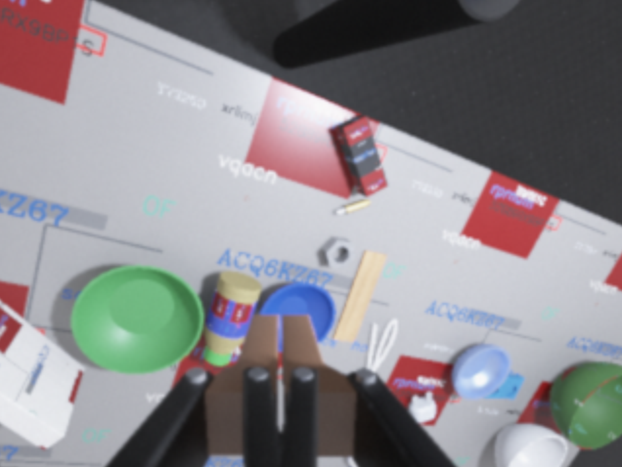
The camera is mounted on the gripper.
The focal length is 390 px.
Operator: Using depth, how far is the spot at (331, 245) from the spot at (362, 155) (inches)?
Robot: 4.0 in
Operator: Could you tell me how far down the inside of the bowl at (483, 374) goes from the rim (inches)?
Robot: 0.9 in
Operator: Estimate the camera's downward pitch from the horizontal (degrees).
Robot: 63 deg
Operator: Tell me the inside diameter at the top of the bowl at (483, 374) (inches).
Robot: 3.2 in
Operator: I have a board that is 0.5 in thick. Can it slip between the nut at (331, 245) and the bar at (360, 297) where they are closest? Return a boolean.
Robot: True
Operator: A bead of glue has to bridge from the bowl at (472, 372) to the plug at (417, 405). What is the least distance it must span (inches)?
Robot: 1.3 in
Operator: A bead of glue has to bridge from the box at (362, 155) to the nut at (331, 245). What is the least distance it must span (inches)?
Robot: 2.1 in
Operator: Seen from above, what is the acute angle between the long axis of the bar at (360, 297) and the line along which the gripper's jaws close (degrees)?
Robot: 74 deg
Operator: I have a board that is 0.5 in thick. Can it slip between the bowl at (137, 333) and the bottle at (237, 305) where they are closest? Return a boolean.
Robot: False
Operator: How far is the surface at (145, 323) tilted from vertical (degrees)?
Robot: 89 deg
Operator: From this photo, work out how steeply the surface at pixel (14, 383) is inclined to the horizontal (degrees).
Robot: 90 deg
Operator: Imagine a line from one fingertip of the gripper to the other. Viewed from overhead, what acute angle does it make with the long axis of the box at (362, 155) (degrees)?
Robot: 66 deg
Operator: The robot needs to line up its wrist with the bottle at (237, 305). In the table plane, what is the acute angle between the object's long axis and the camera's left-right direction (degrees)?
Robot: 69 deg
